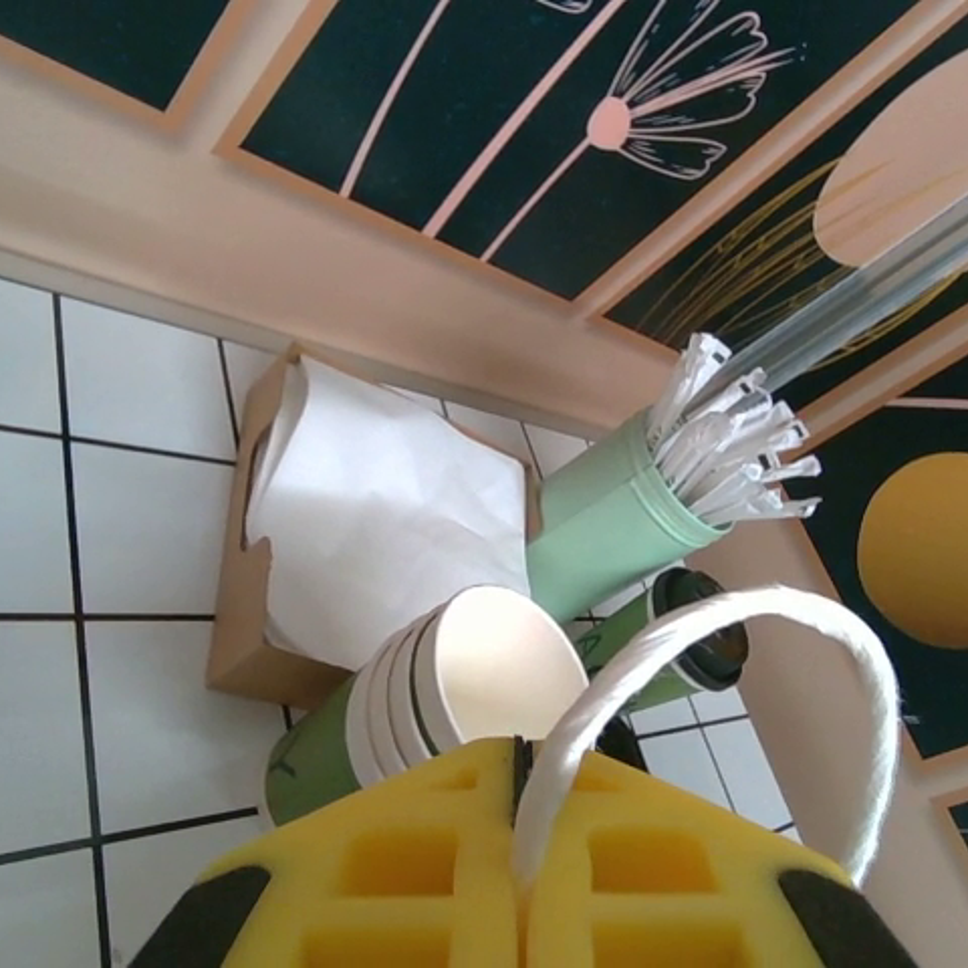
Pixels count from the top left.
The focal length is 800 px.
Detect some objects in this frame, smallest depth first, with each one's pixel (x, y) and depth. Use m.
- paper cup: [414, 745]; 0.296 m
- paper cup: [386, 751]; 0.307 m
- paper cup: [359, 743]; 0.318 m
- paper cup: [491, 662]; 0.322 m
- paper cup: [311, 767]; 0.346 m
- cardboard napkin box: [240, 662]; 0.377 m
- white paper napkin: [374, 511]; 0.482 m
- green cup with black lid: [714, 662]; 0.524 m

